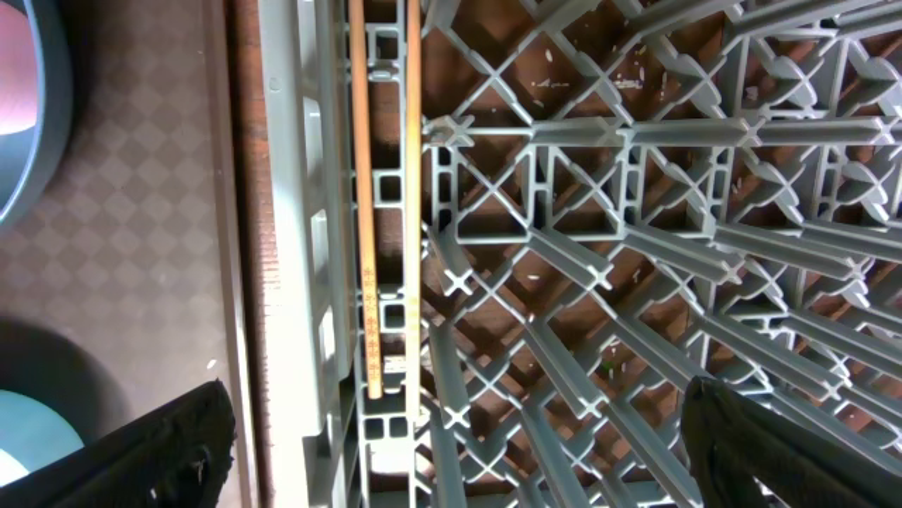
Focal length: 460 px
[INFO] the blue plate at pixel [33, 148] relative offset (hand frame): 0.160 meters to the left, 0.035 meters up, 0.102 meters forward
